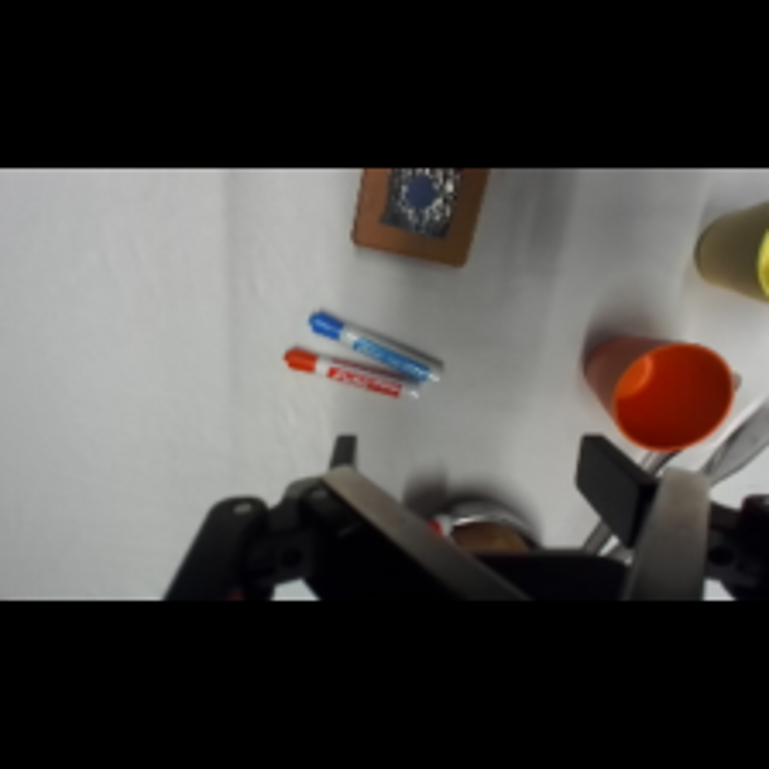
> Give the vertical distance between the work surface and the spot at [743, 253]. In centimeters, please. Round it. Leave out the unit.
6
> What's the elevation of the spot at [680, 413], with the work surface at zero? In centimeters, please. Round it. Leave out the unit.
5
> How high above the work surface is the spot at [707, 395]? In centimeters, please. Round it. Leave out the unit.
6
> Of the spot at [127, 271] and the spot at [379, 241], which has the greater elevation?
spot at [379, 241]
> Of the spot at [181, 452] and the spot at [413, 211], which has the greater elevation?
spot at [413, 211]
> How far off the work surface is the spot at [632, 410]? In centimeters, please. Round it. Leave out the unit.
2
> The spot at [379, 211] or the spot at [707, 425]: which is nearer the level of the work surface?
spot at [379, 211]
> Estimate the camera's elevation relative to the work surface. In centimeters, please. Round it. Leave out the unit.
37
